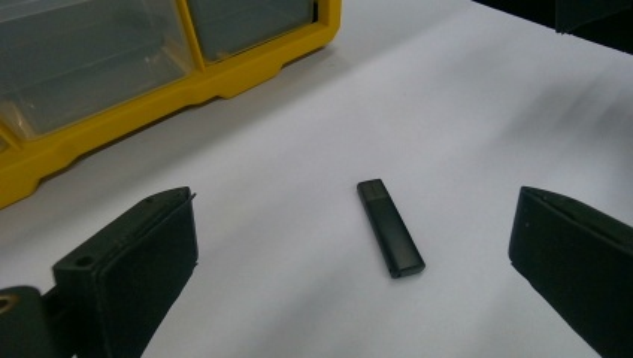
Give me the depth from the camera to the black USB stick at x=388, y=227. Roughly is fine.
about 18 centimetres

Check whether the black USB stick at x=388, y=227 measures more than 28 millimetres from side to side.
no

